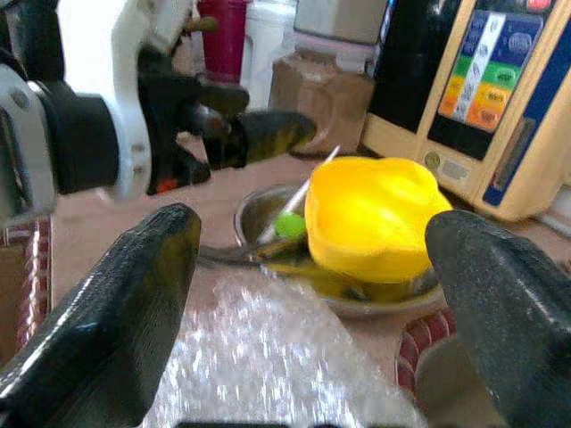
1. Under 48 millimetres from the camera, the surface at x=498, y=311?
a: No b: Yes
a
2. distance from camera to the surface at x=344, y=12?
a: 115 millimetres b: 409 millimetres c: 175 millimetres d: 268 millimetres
b
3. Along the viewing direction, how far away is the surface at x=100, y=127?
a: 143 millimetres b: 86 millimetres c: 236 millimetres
a
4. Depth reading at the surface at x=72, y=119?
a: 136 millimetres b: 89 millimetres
a
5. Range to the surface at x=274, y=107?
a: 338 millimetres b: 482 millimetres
b
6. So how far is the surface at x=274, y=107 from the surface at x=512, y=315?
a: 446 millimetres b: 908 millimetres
a
